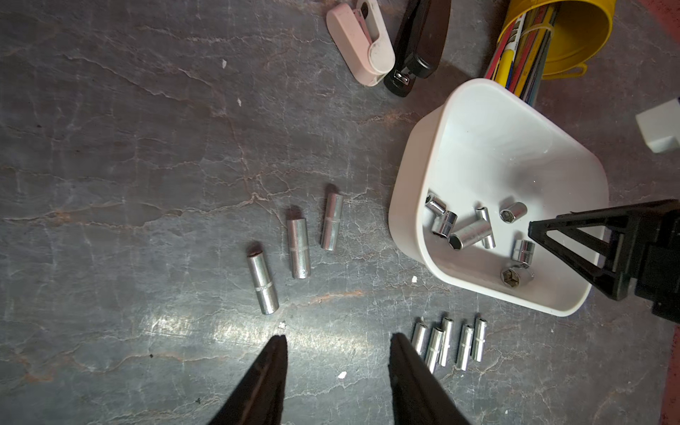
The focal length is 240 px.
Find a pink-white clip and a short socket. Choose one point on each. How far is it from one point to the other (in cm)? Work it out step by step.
Pink-white clip: at (357, 30), depth ≈ 20.5 cm
Short socket: at (513, 213), depth ≈ 29.1 cm
Difference across the image ≈ 24.8 cm
Depth difference = 29.1 - 20.5 = 8.6 cm
Total distance = √(difference across the image² + depth difference²) = √(24.8² + 8.6²) = 26.2 cm
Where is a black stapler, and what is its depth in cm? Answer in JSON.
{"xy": [421, 36], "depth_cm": 20.3}
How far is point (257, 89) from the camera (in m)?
0.20
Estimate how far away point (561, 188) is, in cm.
29.4
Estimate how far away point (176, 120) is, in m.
0.18
